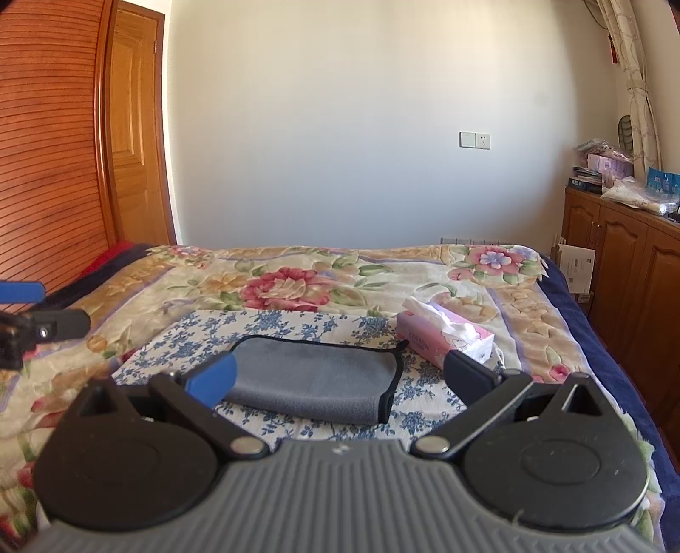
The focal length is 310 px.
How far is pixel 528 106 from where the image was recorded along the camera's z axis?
52.87 inches

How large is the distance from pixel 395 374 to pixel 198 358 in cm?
35.8

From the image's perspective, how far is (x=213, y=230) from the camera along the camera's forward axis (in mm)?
2010

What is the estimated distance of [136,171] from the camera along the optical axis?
1.573 meters

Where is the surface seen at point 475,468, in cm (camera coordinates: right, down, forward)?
(2.5, 3.5, 4.7)

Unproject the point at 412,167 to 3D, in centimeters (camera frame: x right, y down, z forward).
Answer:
(38.7, -61.0, 163.3)

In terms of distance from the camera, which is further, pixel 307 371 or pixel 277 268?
pixel 277 268

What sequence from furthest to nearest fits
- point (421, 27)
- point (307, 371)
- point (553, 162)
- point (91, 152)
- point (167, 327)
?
point (553, 162)
point (421, 27)
point (91, 152)
point (167, 327)
point (307, 371)

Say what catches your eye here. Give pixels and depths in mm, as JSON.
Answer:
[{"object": "bed", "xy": [127, 293], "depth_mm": 775}, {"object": "blue-flowered cloth", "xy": [297, 327], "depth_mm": 636}]

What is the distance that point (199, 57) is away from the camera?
60.33 inches

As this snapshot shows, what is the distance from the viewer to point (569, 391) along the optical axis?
0.067 m

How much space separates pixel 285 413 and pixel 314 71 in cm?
174.3

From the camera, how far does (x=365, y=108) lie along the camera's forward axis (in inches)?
60.87

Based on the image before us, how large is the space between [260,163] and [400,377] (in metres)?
1.655

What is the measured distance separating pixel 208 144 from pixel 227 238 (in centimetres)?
64.8

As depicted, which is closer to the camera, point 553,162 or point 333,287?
point 333,287

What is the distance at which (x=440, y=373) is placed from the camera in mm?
478

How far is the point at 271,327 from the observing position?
0.640 metres
